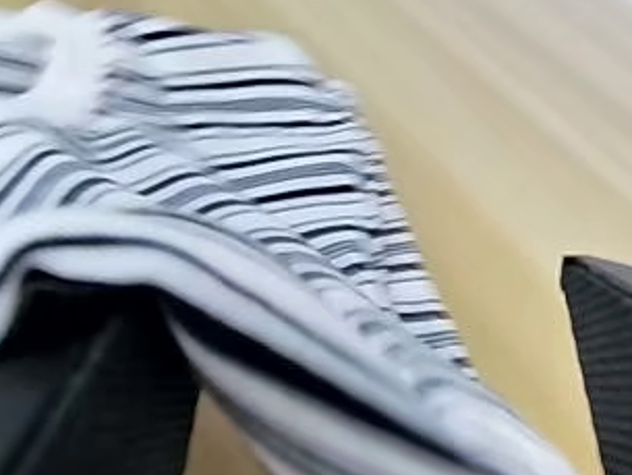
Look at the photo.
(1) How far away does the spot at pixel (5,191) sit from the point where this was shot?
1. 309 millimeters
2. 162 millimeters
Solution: 2
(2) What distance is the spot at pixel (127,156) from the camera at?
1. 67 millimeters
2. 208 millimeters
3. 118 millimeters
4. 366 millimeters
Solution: 2
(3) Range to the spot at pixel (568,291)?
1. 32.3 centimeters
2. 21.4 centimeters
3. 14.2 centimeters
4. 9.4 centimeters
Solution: 4
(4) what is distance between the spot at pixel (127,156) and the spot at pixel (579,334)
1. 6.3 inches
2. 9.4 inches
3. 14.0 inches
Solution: 1
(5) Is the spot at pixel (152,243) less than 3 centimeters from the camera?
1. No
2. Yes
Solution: 1
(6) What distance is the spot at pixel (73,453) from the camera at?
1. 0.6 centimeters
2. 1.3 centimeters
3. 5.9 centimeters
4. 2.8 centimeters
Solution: 3
